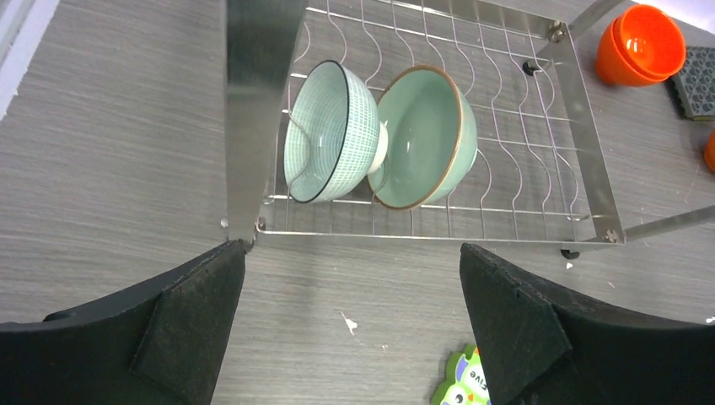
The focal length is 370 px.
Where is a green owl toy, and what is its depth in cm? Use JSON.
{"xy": [463, 390], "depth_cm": 33.1}
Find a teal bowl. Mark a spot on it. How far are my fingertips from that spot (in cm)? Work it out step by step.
Where the fingertips would meet: at (351, 248), depth ≈ 14.9 cm
Teal bowl: at (423, 105), depth ≈ 31.5 cm
Forward = object depth - fingertip depth = 31.5 - 14.9 = 16.6 cm
Right of the fingertips ≈ 6.0 cm
Down from the fingertips ≈ -10.3 cm
Distance = √(forward² + right² + down²) = √(16.6² + 6.0² + (-10.3)²) = 20.4 cm
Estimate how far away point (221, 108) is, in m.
0.362
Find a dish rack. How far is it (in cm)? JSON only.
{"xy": [527, 198], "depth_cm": 44.3}
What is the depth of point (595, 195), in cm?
39.9
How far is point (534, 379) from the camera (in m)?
0.086
